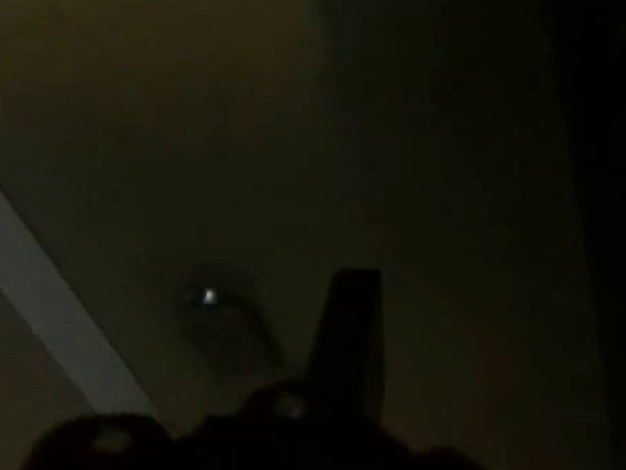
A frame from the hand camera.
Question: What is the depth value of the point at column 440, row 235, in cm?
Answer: 16.5

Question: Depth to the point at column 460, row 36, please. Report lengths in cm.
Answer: 13.8

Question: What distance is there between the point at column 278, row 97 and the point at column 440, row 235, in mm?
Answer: 36

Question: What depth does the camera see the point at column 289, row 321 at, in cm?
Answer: 18.9

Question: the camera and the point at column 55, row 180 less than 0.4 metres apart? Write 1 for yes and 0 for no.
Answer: 1

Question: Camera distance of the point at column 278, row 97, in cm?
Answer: 15.2

